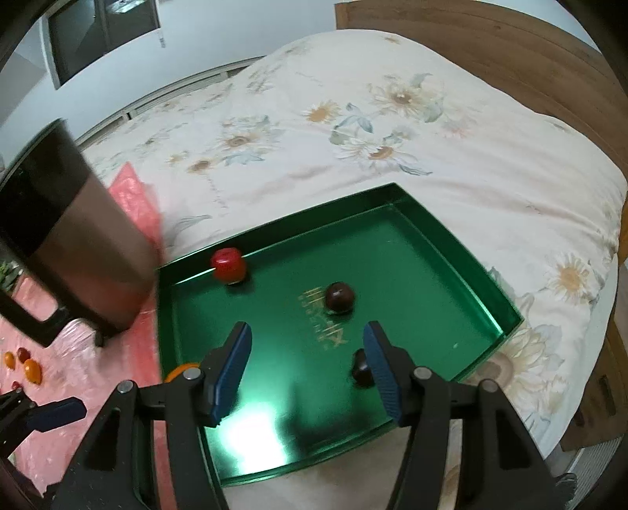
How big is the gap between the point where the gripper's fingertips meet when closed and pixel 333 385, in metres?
0.074

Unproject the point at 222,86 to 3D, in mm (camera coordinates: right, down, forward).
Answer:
(-389, -813, 842)

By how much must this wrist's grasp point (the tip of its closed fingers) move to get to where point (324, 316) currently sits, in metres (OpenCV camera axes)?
(0.014, 0.011, 0.079)

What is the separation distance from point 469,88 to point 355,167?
0.414m

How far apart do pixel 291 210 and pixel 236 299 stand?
129mm

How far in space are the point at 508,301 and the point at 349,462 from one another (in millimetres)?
189

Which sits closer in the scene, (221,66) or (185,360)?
(185,360)

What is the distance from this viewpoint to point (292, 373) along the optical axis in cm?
17.9

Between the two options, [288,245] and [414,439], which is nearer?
[414,439]

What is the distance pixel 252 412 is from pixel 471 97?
0.668 m

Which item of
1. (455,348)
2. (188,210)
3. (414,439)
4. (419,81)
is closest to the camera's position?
(414,439)

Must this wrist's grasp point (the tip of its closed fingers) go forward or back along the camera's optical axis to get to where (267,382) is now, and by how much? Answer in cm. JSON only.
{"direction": "forward", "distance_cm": 4.7}

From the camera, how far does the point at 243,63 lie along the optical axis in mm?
1322

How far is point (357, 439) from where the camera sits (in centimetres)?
13.3

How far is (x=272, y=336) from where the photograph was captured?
0.201 metres

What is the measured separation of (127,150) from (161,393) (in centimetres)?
86.8

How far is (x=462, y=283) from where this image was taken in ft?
0.690

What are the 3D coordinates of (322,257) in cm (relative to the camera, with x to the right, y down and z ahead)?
(1.5, -0.6, 25.1)

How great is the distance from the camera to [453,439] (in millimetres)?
120

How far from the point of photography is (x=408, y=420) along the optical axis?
61 millimetres

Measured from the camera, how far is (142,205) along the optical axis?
0.299 meters

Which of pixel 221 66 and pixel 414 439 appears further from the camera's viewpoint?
pixel 221 66

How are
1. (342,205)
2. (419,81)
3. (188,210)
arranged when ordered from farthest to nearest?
(419,81), (188,210), (342,205)

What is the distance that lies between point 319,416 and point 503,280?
0.224 m

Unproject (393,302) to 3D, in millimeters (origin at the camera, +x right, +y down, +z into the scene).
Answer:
(79, 36, 210)

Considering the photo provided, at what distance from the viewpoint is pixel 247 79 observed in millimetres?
741

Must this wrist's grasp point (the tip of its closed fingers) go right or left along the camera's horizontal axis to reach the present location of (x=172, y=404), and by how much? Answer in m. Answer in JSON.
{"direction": "left", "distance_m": 0.043}
